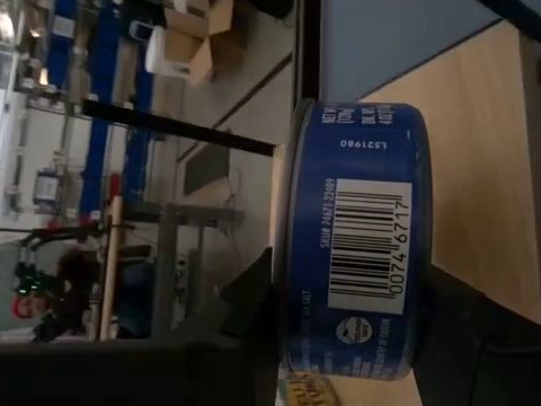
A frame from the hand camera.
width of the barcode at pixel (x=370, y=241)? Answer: Probably around 16 millimetres.
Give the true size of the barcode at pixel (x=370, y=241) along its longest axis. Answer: I'd guess 28 millimetres.
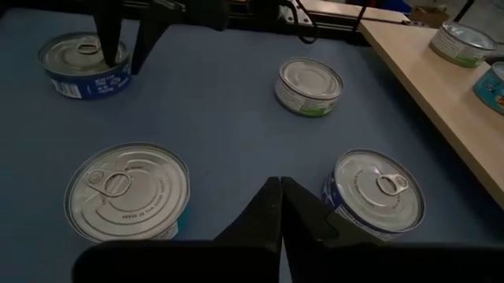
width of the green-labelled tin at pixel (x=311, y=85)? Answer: Probably around 78 millimetres.
